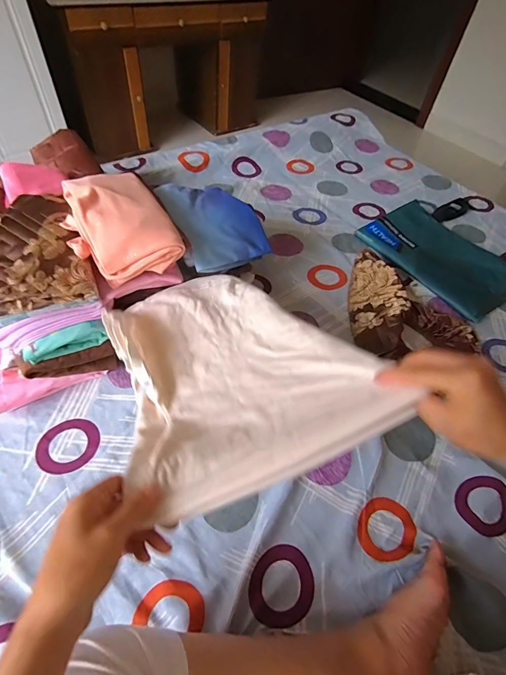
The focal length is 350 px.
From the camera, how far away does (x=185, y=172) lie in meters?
1.04

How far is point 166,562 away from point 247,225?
0.58 metres

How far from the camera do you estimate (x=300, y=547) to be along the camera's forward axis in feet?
1.66

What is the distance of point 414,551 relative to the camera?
51.0 cm

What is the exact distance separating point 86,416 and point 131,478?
34.1cm

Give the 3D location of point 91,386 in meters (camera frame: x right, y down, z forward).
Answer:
(-0.293, 0.089, 0.630)

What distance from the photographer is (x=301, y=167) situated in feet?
3.73

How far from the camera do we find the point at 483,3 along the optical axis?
5.407ft

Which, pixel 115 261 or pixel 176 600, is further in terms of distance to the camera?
pixel 115 261

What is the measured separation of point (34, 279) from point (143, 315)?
0.539 feet

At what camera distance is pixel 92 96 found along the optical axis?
1.52 meters

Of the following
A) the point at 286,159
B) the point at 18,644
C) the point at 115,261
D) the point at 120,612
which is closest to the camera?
the point at 18,644

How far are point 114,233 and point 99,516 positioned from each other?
413 mm

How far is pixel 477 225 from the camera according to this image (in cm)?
100.8

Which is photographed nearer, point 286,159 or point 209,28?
point 286,159

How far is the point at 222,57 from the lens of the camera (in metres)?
1.68

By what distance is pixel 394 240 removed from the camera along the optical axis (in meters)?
0.91

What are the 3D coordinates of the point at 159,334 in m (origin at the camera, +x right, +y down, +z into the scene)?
(-0.154, -0.005, 0.573)

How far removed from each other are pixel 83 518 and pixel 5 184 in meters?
0.71

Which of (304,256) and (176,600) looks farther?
(304,256)

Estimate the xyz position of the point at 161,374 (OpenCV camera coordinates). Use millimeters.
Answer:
(-134, 55, 514)

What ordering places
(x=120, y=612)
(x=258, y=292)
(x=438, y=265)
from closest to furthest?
(x=120, y=612)
(x=258, y=292)
(x=438, y=265)

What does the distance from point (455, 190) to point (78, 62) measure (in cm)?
153.2
